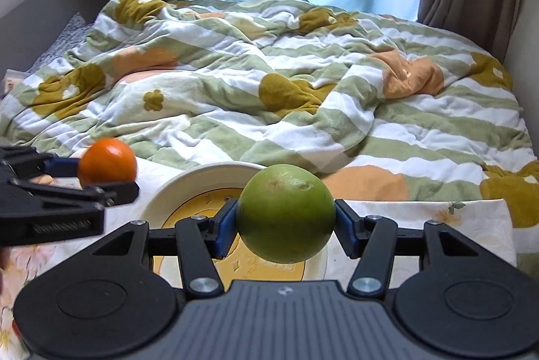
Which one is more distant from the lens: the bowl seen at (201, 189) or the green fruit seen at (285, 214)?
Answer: bowl
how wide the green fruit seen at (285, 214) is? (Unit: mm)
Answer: 44
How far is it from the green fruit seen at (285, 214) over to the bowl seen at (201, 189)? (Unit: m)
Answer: 0.213
